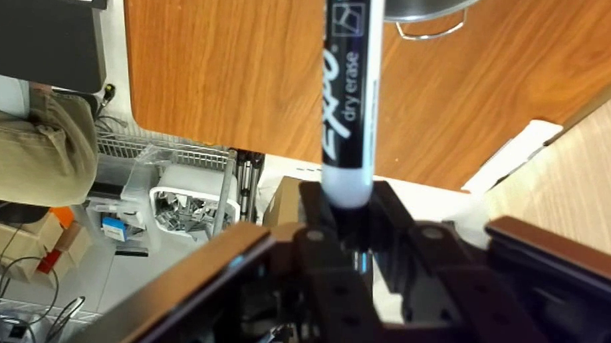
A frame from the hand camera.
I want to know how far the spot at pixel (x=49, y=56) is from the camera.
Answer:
~40.2 centimeters.
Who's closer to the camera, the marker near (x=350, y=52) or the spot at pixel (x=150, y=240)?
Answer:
The marker near (x=350, y=52).
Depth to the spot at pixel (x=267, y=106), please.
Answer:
~40.6 centimeters.
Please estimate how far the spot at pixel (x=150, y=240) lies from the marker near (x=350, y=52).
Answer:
~174.9 centimeters.
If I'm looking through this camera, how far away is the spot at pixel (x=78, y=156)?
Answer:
~99.9 centimeters.
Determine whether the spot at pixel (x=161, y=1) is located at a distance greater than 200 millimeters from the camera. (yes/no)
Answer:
Yes.
